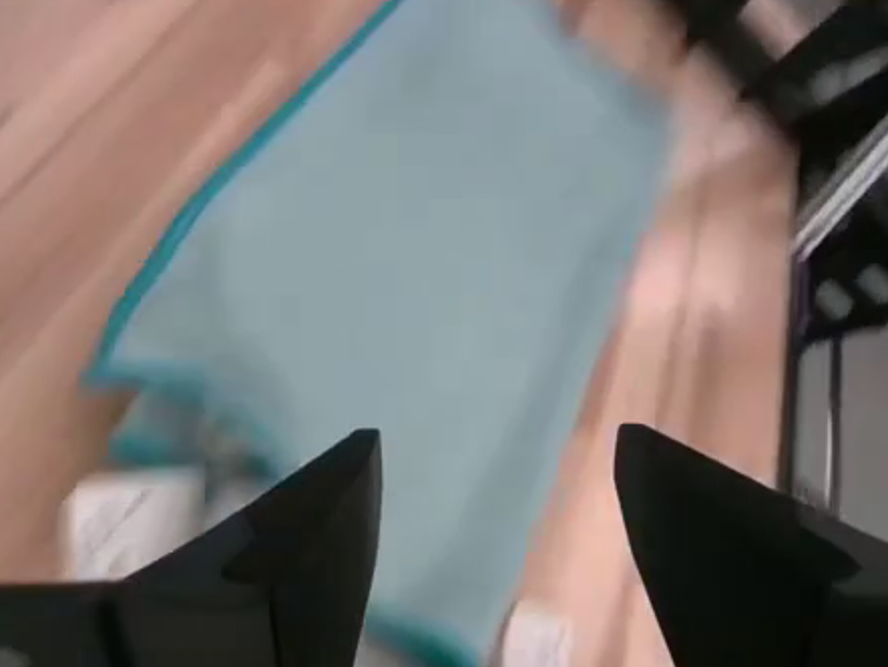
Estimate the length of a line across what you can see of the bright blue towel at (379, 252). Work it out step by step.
Real size ≈ 19.0 cm
Edge pixels: (244, 151), (578, 402)
Apparent size = √((578 - 244)² + (402 - 151)²) = 418 px
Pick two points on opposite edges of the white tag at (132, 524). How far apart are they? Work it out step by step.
Real size ≈ 3.8 cm
Edge pixels: (65, 524), (199, 524)
Apparent size = 199 - 65 = 134 px
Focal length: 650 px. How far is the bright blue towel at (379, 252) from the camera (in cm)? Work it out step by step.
Distance from the camera = focal length · real size / apparent size = 650 · 19.0 / 418 = 29.5 cm
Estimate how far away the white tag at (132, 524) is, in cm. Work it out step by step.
Distance from the camera = focal length · real size / apparent size = 650 · 3.8 / 134 = 18.4 cm
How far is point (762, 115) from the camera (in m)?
0.543
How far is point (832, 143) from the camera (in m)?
0.536
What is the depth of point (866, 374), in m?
2.292
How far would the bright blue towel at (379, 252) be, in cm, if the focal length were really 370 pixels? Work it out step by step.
Distance from the camera = focal length · real size / apparent size = 370 · 19.0 / 418 = 16.8 cm
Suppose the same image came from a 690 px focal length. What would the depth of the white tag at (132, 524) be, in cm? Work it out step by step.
Distance from the camera = focal length · real size / apparent size = 690 · 3.8 / 134 = 19.6 cm
